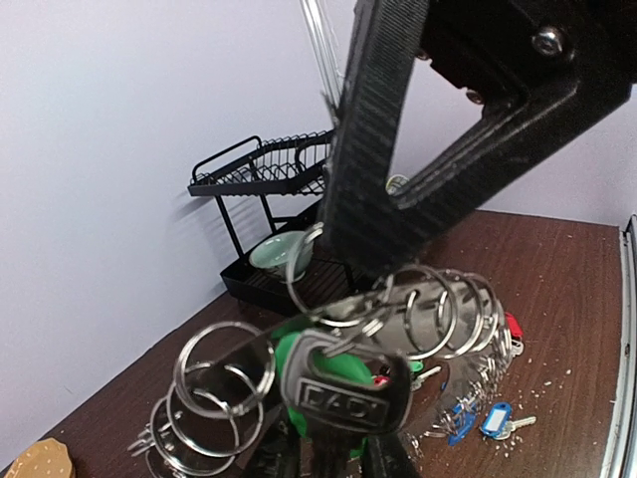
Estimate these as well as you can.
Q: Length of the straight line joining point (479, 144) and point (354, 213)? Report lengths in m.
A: 0.030 metres
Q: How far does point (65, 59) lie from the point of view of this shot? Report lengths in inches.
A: 15.0 inches
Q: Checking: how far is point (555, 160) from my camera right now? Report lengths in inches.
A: 21.7 inches
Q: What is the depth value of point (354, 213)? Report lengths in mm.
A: 61 millimetres
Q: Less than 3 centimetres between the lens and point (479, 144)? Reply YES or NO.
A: NO
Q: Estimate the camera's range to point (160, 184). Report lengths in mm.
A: 563 millimetres
